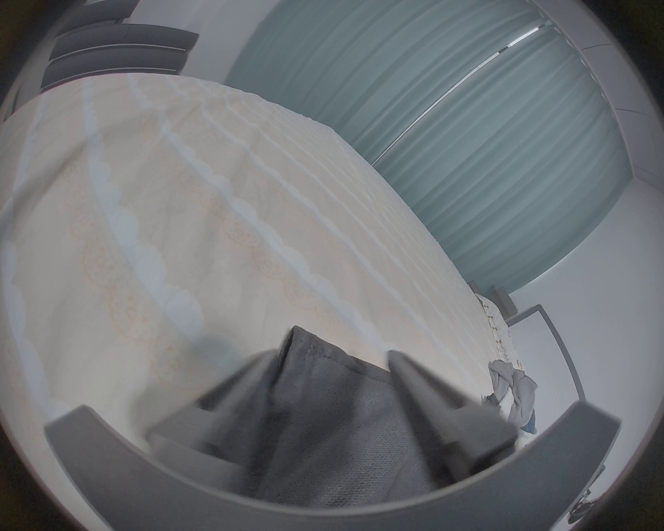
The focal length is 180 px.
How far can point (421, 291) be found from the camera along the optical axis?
280mm

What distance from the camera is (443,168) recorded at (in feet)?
3.410

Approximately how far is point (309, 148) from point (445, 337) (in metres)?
0.435

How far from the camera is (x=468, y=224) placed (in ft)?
3.819

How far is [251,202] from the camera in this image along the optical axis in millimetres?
135

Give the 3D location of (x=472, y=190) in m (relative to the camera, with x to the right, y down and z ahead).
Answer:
(1.041, -0.548, 1.035)

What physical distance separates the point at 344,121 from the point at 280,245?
1413 mm

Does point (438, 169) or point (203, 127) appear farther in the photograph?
point (438, 169)

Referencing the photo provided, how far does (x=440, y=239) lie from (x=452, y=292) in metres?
0.998

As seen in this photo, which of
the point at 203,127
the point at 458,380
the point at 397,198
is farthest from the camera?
the point at 397,198

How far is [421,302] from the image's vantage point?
256mm

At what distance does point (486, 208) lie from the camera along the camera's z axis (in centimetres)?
105.8

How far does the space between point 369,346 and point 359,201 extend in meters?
0.269

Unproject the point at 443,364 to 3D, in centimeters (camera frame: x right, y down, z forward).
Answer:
(15.3, 13.4, 19.9)

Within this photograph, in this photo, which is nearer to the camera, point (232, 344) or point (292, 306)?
point (232, 344)

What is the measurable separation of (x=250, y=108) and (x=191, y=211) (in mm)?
348

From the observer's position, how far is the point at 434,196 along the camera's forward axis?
1.149 meters

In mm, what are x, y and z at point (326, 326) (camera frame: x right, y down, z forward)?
(-2, 41, 118)

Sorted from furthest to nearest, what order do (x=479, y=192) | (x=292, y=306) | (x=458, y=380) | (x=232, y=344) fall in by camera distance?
(x=479, y=192) → (x=458, y=380) → (x=292, y=306) → (x=232, y=344)

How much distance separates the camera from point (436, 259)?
1.895 ft

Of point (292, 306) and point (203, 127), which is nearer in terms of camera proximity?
point (292, 306)

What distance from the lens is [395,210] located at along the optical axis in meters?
0.534

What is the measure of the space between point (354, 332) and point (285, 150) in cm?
26.7
